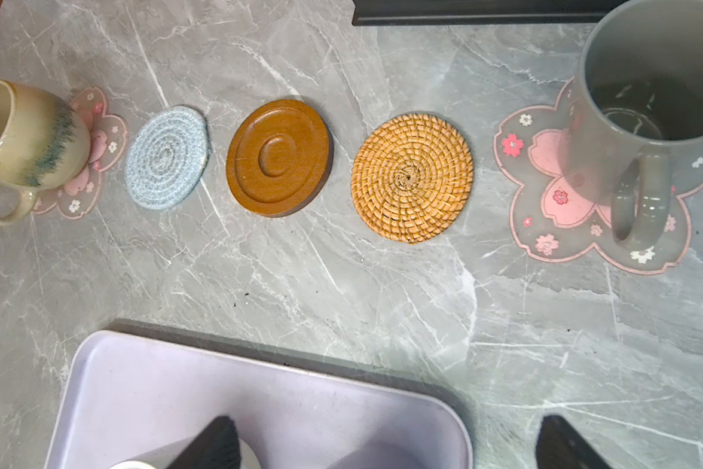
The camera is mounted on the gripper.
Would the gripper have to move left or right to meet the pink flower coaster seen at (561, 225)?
Right
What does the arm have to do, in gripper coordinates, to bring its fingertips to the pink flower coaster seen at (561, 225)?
0.135 m right, 0.062 m down, 0.201 m forward
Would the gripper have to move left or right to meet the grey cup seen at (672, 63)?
Right
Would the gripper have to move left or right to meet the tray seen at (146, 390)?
Left
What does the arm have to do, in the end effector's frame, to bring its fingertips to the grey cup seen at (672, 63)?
0.174 m right, 0.050 m up, 0.186 m forward
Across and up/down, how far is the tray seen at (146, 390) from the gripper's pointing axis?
0.217 m left, 0.222 m down
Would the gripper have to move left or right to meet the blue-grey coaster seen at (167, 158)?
Left
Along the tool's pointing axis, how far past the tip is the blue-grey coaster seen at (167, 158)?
0.343 m
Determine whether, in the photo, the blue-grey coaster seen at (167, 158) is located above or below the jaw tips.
Above
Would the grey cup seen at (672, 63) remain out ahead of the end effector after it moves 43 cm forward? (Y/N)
N
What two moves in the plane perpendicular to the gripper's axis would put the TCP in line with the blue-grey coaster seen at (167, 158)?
0.227 m left, 0.064 m down
